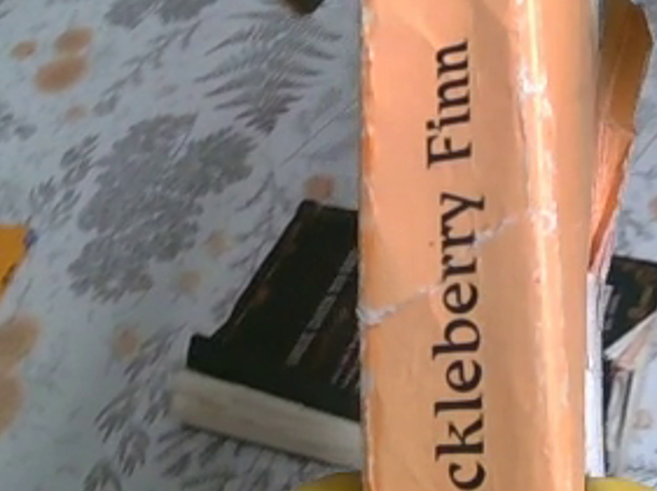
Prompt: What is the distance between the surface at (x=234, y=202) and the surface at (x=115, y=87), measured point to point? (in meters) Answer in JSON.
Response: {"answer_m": 0.165}

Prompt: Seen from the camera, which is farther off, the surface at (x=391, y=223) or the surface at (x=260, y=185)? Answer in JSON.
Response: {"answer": "surface at (x=260, y=185)"}

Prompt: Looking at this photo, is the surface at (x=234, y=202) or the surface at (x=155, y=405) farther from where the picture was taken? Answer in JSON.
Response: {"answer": "surface at (x=234, y=202)"}

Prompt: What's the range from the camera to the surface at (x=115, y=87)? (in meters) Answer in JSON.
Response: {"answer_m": 0.660}

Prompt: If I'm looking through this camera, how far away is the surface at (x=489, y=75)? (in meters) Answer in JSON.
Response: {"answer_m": 0.077}

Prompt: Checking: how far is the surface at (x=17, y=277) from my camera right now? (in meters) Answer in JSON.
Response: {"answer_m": 0.556}

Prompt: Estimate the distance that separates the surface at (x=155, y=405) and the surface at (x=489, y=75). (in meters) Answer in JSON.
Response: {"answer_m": 0.416}

